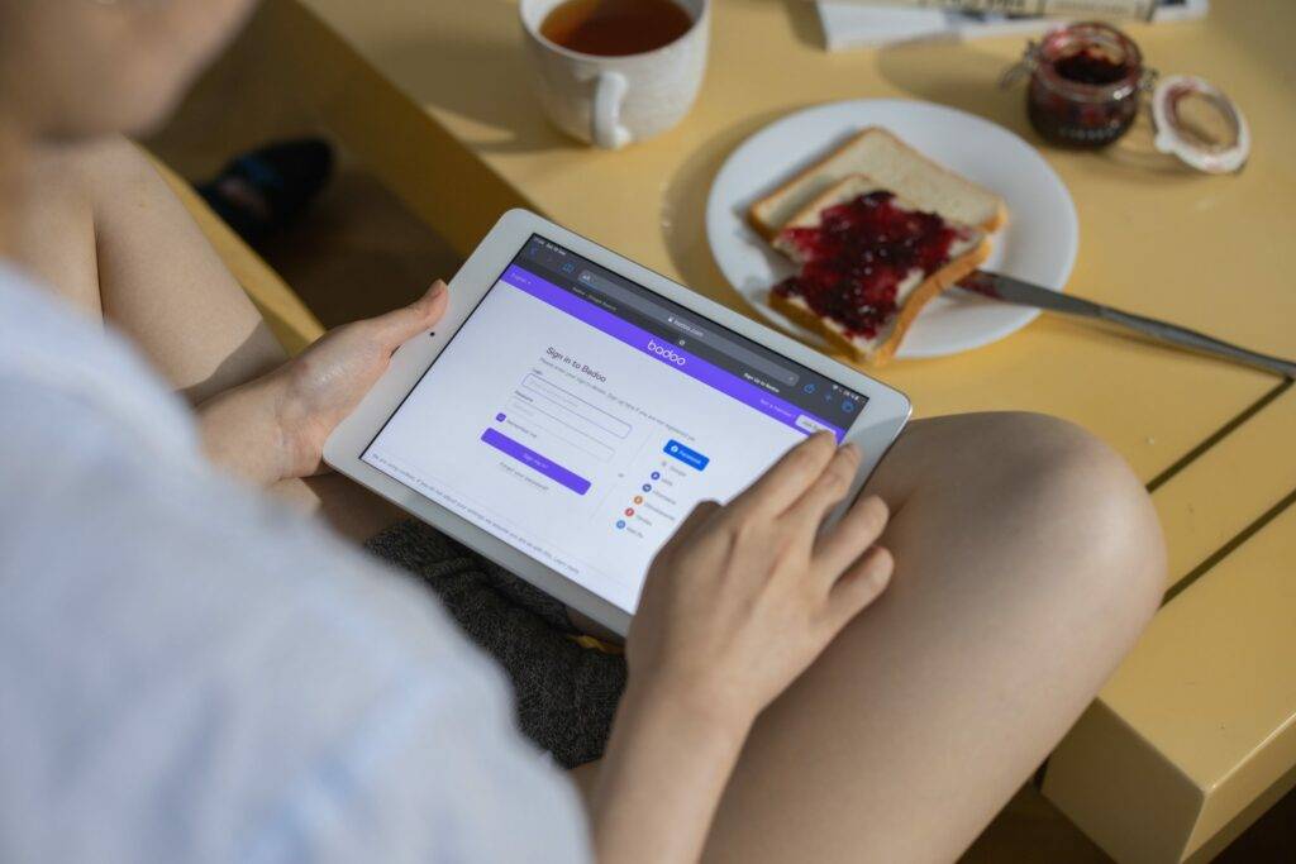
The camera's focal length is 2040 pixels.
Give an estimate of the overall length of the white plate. 213 mm.
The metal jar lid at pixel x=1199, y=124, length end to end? 69 mm.
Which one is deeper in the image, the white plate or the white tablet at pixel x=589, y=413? The white plate.
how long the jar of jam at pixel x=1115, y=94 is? 143 mm.
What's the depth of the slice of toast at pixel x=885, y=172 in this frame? 1181 mm.
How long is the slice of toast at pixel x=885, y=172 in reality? 139 mm.
